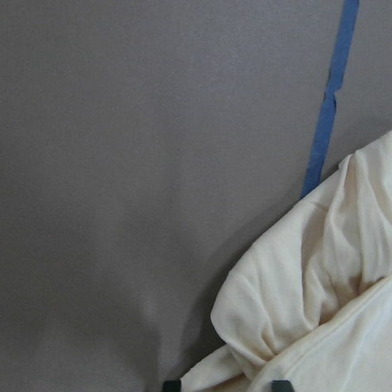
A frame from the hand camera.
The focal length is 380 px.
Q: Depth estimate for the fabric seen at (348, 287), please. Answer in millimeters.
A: Roughly 174 mm from the viewpoint.
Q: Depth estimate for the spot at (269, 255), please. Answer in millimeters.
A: Roughly 166 mm from the viewpoint.
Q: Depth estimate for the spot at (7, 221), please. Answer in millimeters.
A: Roughly 142 mm from the viewpoint.
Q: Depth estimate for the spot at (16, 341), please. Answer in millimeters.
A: Roughly 142 mm from the viewpoint.
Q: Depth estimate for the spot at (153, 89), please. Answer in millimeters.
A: Roughly 161 mm from the viewpoint.
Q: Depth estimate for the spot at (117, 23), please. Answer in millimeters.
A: Roughly 156 mm from the viewpoint.
